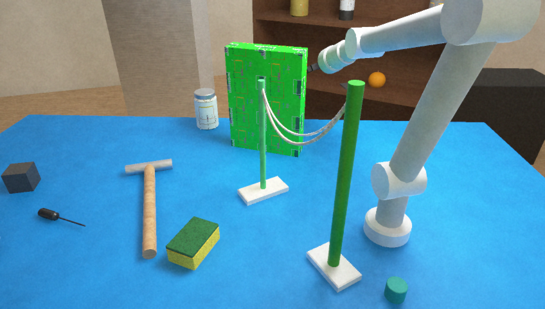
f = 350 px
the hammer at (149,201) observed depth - 735 mm
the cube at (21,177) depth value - 785 mm
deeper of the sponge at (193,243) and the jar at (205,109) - The jar
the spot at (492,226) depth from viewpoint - 708 mm
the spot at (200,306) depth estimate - 552 mm
